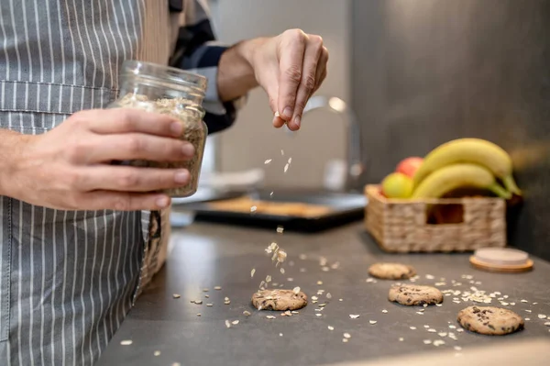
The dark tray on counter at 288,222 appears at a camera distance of 1.40 m.
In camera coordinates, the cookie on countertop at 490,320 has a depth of 0.85 m.
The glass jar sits 0.81 m from the camera.
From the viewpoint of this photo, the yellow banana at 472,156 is 1.19 m away.
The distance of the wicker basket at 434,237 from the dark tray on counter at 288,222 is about 0.32 m.
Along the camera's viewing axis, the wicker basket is 1.17 m out.
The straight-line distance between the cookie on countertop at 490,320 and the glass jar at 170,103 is 0.43 m.
